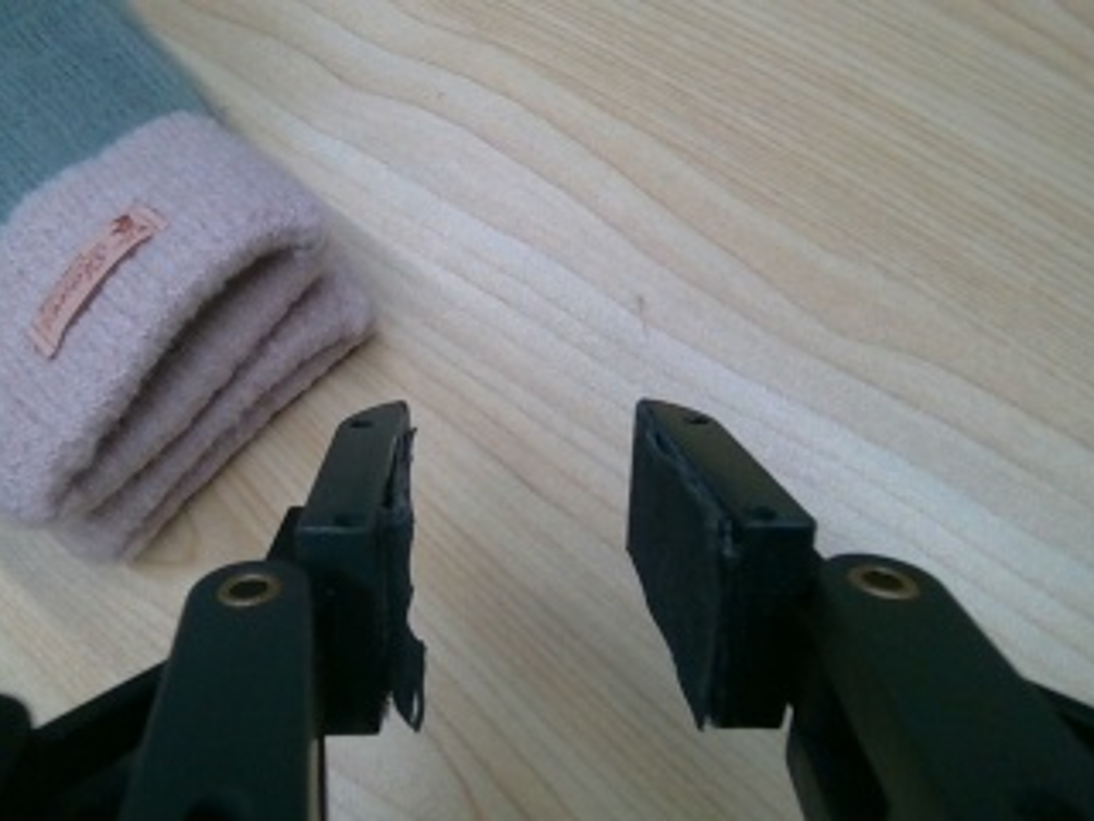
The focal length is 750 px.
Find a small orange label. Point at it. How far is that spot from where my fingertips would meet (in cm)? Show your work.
Where the fingertips would meet: at (519, 453), depth ≈ 11.2 cm
Small orange label: at (138, 224), depth ≈ 13.4 cm
Forward = object depth - fingertip depth = 13.4 - 11.2 = 2.2 cm
Right of the fingertips ≈ -6.7 cm
Down from the fingertips ≈ -4.0 cm
Total distance = sqrt(forward^2 + right^2 + down^2) = sqrt(2.2^2 + (-6.7)^2 + (-4.0)^2) = 8.1 cm
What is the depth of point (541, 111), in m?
0.18
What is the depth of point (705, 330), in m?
0.16
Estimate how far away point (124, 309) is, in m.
0.13
